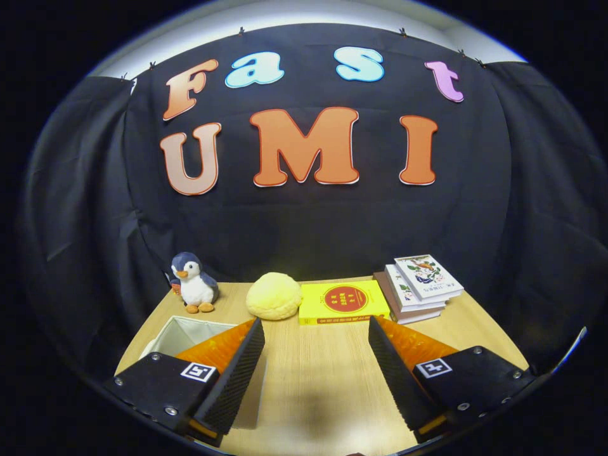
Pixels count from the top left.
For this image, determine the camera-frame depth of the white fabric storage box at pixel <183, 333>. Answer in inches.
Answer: 14.2
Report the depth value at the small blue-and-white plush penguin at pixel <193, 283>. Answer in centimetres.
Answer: 57.8
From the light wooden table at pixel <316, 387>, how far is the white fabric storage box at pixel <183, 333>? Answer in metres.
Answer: 0.325
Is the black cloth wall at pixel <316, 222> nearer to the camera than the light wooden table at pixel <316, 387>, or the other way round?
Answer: light wooden table
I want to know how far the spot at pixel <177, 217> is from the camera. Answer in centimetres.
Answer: 81.4
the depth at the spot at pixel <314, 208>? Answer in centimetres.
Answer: 72.5
